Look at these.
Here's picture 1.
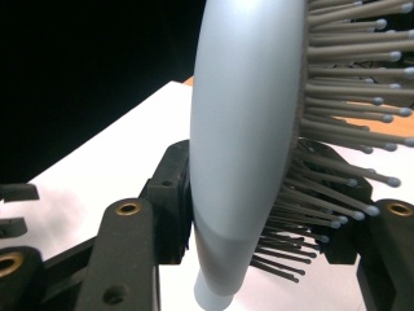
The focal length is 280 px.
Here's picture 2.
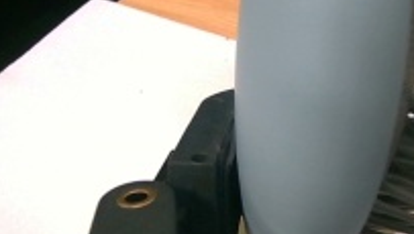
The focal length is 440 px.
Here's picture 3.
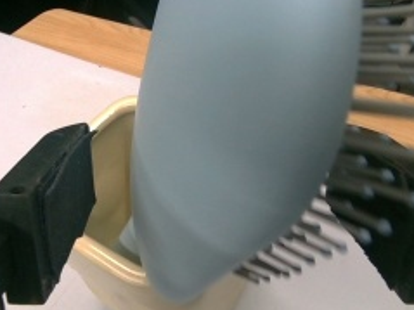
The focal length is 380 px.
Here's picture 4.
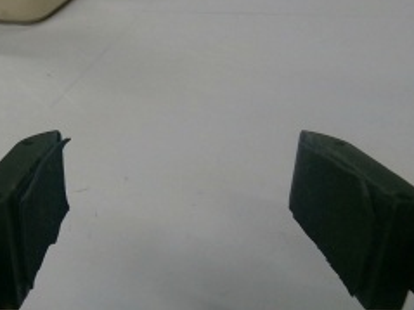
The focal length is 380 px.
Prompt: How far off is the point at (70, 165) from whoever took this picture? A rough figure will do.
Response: Maybe 7 inches.

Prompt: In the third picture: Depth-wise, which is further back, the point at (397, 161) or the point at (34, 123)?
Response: The more distant is the point at (34, 123).

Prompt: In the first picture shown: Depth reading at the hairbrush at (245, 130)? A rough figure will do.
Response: Depth: 2 inches.

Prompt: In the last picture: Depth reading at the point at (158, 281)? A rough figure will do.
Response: 6 inches, roughly.

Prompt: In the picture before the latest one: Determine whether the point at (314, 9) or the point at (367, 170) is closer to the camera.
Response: The point at (314, 9) sits closer.

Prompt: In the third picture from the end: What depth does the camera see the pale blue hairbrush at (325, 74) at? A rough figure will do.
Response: Looks like 2 inches.

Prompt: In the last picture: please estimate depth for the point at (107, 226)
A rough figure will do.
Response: 6 inches.

